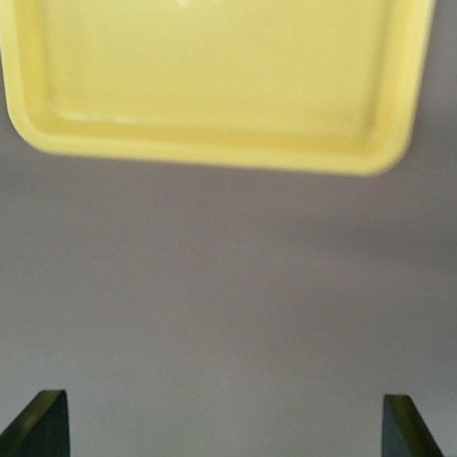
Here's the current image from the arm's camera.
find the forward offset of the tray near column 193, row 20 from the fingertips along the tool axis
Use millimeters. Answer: Around 296 mm forward.
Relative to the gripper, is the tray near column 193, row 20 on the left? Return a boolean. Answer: True
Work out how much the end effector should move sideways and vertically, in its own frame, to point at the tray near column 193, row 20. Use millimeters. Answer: Shift 45 mm left and 182 mm up.
